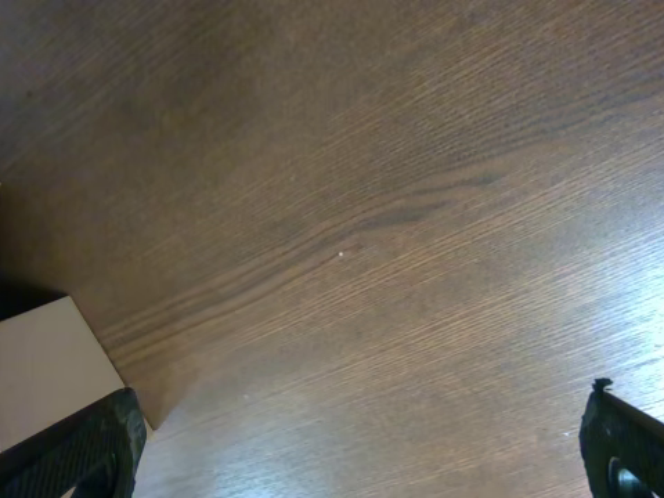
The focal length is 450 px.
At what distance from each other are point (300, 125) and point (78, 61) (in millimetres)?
168

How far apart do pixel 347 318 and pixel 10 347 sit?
0.755ft

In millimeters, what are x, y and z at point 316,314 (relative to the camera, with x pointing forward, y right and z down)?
(323, -10, 47)

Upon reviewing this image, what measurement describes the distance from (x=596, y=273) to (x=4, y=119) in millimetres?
432

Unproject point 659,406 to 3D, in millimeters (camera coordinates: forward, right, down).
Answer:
(277, 214, 103)

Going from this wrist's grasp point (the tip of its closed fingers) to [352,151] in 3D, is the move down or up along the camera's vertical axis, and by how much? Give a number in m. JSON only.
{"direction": "up", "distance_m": 0.097}

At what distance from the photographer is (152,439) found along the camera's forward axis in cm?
38.9

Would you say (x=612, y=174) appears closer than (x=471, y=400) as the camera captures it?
Yes

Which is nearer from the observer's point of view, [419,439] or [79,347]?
[419,439]

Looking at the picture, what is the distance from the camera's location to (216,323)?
1.134ft

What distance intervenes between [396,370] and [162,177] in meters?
0.216

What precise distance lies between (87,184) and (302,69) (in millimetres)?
185

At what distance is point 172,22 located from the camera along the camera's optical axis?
0.301 metres

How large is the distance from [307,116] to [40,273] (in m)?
0.256

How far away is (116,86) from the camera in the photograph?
0.321 m

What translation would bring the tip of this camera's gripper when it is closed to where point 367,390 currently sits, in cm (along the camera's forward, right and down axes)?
(23.2, 2.0, 6.9)

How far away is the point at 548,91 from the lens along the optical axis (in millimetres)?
252

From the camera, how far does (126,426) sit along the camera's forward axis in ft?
0.302

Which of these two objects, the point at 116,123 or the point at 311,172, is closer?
the point at 311,172

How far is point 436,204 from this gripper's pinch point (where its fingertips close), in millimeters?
208

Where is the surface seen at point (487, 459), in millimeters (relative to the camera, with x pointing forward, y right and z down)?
(316, 113, 153)

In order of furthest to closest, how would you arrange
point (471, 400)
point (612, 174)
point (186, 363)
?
point (186, 363), point (471, 400), point (612, 174)

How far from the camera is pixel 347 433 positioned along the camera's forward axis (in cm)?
34.0

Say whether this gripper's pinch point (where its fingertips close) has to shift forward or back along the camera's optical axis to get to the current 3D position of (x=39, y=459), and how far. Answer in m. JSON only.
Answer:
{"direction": "back", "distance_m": 0.025}

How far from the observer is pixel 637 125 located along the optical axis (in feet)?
0.802

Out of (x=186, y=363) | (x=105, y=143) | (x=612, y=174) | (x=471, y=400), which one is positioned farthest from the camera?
(x=186, y=363)

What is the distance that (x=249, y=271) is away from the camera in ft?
1.078
